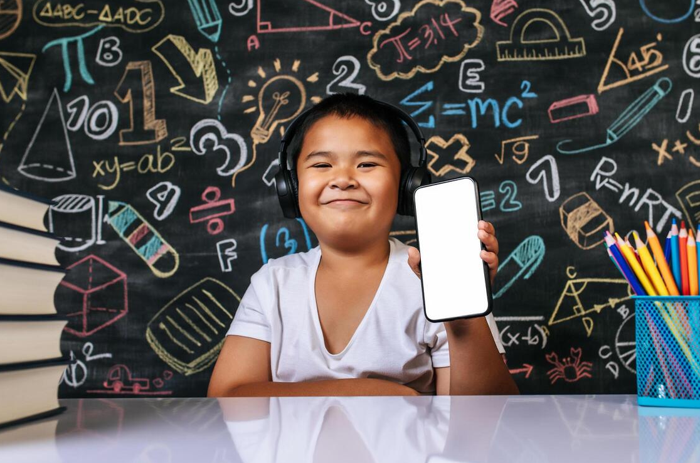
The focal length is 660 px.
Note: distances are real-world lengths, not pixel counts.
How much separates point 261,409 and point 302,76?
1.25m

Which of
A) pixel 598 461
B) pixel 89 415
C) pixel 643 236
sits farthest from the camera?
pixel 643 236

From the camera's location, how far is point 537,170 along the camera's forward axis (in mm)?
1663

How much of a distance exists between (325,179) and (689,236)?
2.29 feet

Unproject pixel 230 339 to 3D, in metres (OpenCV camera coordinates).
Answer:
(-0.23, 0.21, 1.30)

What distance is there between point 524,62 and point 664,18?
0.38m

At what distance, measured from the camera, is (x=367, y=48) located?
1.74 meters

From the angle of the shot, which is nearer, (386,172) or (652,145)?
(386,172)

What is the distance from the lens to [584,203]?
164 centimetres

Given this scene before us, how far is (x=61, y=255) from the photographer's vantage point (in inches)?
69.6

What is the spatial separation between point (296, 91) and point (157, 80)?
1.26ft

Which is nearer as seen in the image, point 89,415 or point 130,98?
point 89,415

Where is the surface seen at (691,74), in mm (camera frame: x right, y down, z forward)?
(876, -403, 1634)

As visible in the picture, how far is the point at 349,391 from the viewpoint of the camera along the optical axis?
3.34 ft

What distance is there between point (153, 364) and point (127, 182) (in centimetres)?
48

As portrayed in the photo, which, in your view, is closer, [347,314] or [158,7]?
[347,314]

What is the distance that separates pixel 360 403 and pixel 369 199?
23.3 inches

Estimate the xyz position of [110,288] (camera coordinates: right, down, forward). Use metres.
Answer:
(-0.63, 0.15, 1.76)

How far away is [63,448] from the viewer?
0.46 m

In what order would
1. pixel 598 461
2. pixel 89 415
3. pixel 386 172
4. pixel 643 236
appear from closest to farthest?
pixel 598 461 < pixel 89 415 < pixel 386 172 < pixel 643 236

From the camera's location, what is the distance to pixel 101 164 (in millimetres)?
1791

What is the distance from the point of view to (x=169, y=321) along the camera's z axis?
174 cm

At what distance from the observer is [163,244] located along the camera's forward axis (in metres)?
1.76
